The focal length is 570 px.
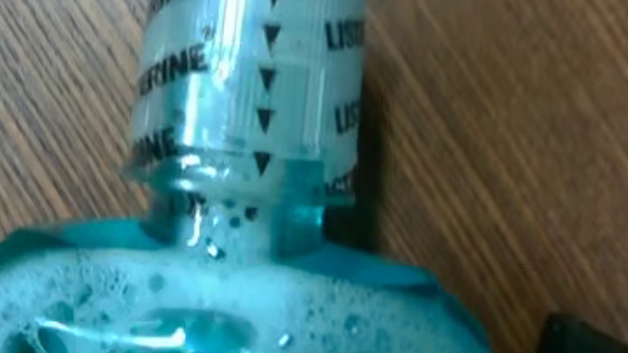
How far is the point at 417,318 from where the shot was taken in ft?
0.232

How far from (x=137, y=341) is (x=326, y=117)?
0.036 m

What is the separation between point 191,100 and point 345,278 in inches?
1.17

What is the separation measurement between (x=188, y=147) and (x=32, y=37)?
54 millimetres

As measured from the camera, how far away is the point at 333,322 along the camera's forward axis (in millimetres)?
68

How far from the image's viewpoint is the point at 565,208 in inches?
4.16

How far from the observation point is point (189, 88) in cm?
7.3

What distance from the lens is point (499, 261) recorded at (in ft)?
0.347

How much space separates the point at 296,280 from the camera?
0.068 meters

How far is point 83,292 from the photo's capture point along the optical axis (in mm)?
66

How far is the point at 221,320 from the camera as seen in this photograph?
0.066 metres

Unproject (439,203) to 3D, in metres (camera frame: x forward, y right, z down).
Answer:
(0.105, 0.022, 0.005)

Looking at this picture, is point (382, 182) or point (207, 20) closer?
point (207, 20)

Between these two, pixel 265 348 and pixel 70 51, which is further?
pixel 70 51

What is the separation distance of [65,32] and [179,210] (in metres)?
0.054

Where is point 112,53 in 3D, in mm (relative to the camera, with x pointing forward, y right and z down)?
(103, -38, -23)

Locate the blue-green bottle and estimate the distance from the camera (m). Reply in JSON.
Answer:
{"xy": [217, 341], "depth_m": 0.066}
